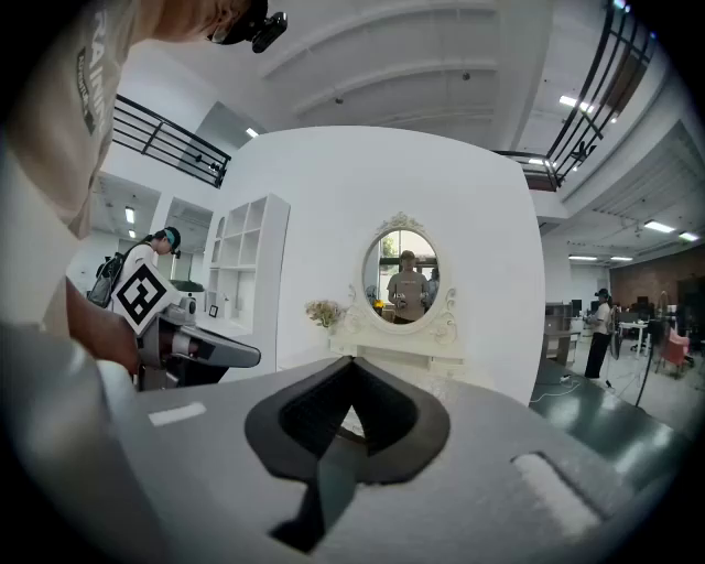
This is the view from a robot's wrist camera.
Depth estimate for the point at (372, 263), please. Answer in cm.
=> approximately 105.6 cm
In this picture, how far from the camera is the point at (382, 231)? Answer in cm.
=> approximately 99.1 cm
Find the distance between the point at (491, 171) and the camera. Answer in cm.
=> approximately 78.2 cm
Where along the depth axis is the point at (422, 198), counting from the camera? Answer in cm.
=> approximately 95.4 cm
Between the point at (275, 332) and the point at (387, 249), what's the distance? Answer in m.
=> approximately 1.147 m
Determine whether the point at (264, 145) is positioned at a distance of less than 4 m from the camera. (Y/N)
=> Y
